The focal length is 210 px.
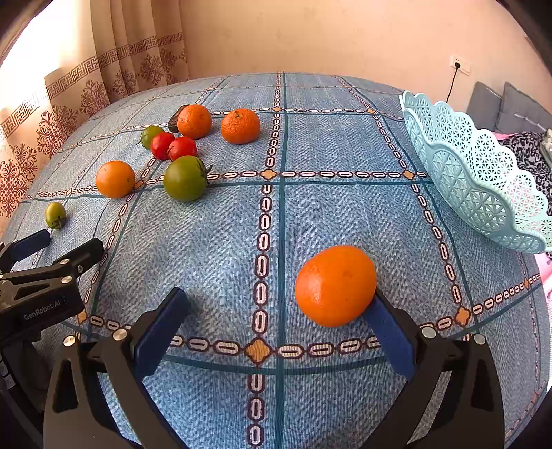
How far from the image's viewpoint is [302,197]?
0.152 m

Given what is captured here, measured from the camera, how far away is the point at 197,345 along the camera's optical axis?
9.3cm

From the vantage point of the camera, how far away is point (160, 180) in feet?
0.552

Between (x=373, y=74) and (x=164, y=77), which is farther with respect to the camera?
(x=373, y=74)

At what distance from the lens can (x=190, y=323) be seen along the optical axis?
10.1cm

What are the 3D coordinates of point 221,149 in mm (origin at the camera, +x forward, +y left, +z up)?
(195, 51, 77)

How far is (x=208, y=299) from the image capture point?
4.33 inches

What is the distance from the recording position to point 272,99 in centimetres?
26.5

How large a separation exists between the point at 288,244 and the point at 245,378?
0.081 meters

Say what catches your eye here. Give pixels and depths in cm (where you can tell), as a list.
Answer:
- small green tomato (151, 135): 19.2 cm
- orange (335, 286): 8.8 cm
- large green tomato (185, 179): 13.7 cm
- pale blue lattice basket (483, 187)

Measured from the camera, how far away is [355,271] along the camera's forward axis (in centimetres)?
9.0

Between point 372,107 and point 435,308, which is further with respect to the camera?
point 372,107

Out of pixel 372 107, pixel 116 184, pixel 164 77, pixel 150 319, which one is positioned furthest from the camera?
pixel 164 77

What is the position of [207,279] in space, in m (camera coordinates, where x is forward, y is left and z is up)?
(0.118, 0.039, -0.030)

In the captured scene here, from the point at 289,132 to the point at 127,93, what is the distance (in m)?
0.702

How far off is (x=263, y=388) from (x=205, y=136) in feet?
0.768

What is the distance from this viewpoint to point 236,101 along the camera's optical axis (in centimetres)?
26.6

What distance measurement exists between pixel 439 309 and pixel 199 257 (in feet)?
0.508
